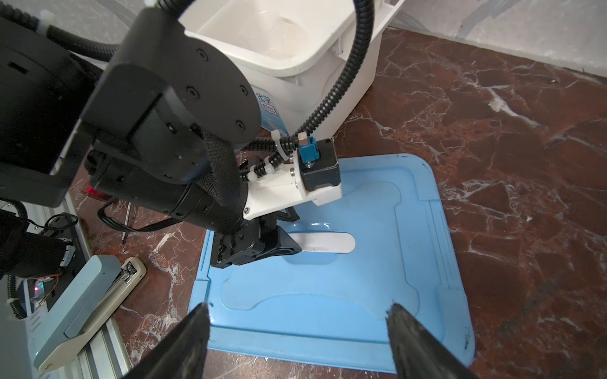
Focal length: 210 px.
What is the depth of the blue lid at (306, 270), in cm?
26.8
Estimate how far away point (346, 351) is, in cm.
22.8
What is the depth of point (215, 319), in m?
0.278
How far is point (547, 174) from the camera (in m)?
0.262
